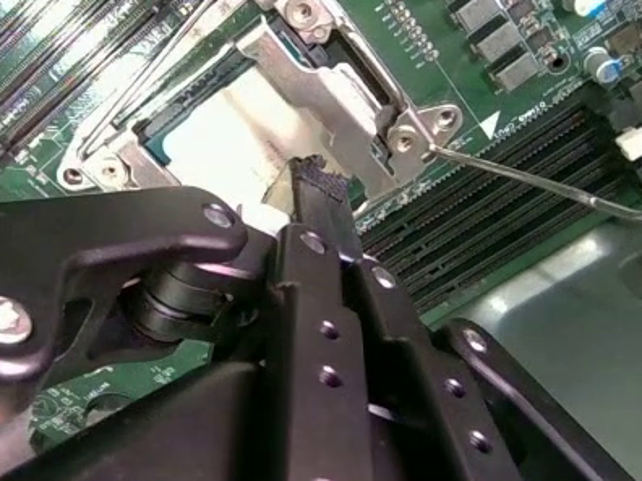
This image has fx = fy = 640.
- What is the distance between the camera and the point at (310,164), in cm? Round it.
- Depth: 16 cm.
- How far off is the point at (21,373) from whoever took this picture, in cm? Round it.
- 6 cm.
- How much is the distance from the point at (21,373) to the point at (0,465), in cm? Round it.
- My estimate is 1 cm.
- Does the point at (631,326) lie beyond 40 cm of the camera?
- nope
